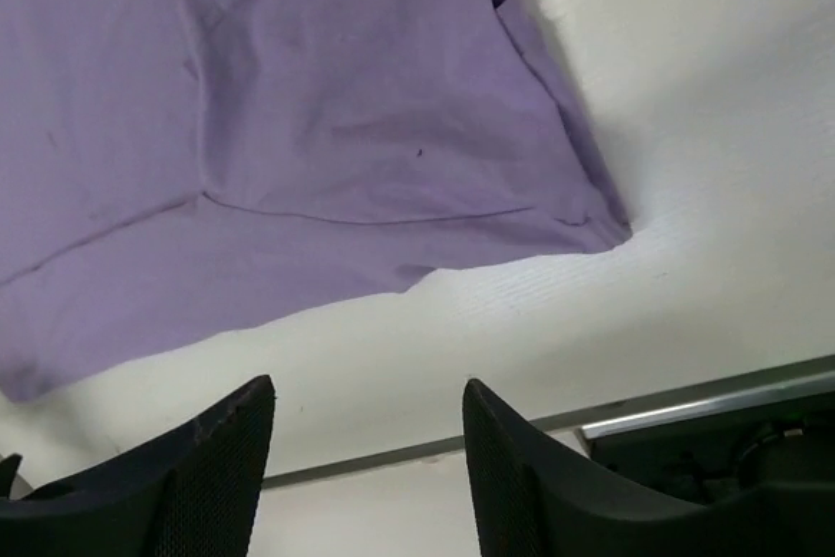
The lateral move that lines the hand up with the purple cloth @ (167, 161) is five inches to the left.
The purple cloth @ (167, 161) has a depth from the camera of fourteen inches.
